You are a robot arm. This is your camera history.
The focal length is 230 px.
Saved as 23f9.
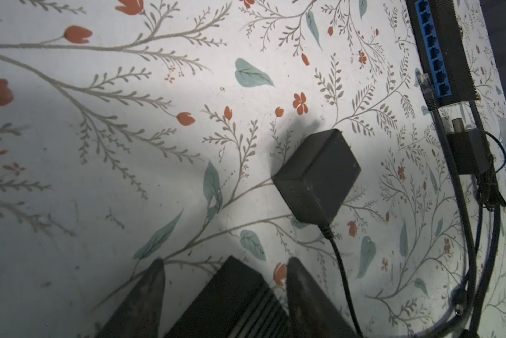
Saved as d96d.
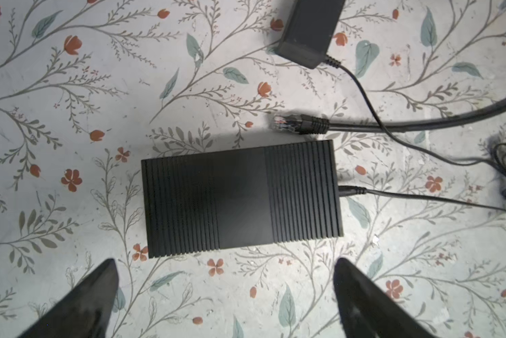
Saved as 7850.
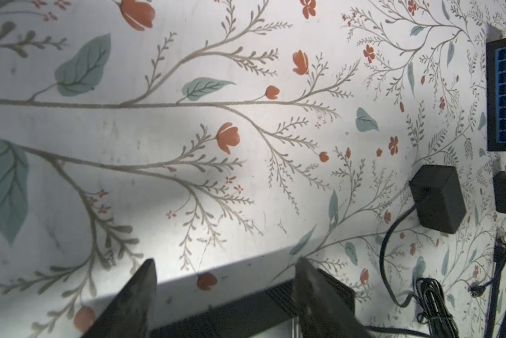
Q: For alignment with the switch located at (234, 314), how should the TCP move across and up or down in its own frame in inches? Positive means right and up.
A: [0.2, -1.8]
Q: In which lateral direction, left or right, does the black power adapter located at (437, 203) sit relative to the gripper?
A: right
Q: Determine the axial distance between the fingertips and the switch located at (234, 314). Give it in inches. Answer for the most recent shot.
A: 0.4
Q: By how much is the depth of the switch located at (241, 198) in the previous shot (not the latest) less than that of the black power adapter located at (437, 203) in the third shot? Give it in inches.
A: 1.7
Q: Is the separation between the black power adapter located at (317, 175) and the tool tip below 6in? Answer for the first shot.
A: Yes.
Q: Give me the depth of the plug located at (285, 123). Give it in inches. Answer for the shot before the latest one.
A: 7.2
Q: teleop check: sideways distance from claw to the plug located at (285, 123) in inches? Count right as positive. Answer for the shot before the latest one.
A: 2.0
